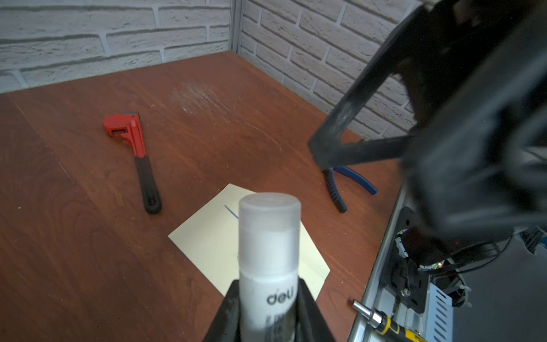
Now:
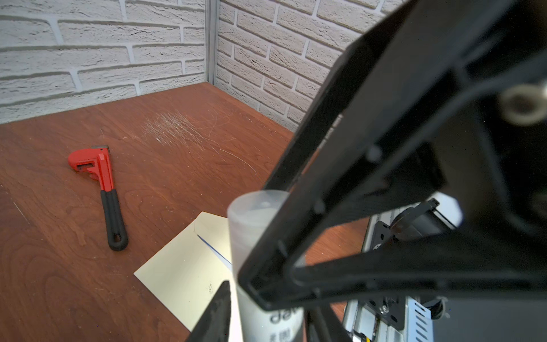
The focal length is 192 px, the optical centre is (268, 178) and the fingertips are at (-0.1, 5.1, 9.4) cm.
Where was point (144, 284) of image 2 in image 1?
[177, 246]
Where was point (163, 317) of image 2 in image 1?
[195, 277]
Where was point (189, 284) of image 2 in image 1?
[218, 250]
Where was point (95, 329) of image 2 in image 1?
[137, 281]
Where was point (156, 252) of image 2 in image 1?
[187, 218]
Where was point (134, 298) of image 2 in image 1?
[169, 258]
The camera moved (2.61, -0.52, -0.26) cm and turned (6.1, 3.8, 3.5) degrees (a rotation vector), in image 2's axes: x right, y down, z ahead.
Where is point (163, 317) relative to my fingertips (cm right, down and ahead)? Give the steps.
Same point in image 1: (195, 277)
Lens distortion: small
Without the rotation = (195, 277) rotated by (-6.1, -3.8, -3.5) degrees = (182, 313)
Parallax in x = 182 − 163 = 19 px
Pixels from centre = 182 − 268 = -86 px
Depth = (focal length × move right − pixels from centre × move ahead) / parallax = (192 × 2.61 − (-86) × (-0.26)) / 19 = (501.12 − 22.36) / 19 = 478.76 / 19 = 25.2 cm
Right of the camera ≈ -13.8 cm
Down from the camera ≈ 17.0 cm
Offset = (right, down, depth) − fingertips = (-13.8, 17.0, 25.2) − (-0.1, 5.1, 9.4) = (-13.7, 11.9, 15.8) cm
If I closed now, would that point be between the fingertips? no
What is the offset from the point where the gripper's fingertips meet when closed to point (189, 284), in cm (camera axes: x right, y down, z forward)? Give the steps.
Same point in image 1: (218, 250)
Lens distortion: small
Without the rotation = (218, 250) rotated by (-6.1, -3.8, -3.5) degrees = (207, 280)
Parallax in x = 207 − 189 = 18 px
Pixels from centre = 207 − 268 = -61 px
Depth = (focal length × move right − pixels from centre × move ahead) / parallax = (192 × 2.61 − (-61) × (-0.26)) / 18 = (501.12 − 15.86) / 18 = 485.26 / 18 = 27.0 cm
Right of the camera ≈ -11.0 cm
Down from the camera ≈ 13.9 cm
Offset = (right, down, depth) − fingertips = (-11.0, 13.9, 27.0) − (-0.1, 5.1, 9.4) = (-10.9, 8.8, 17.6) cm
If I closed now, would that point be between the fingertips? no
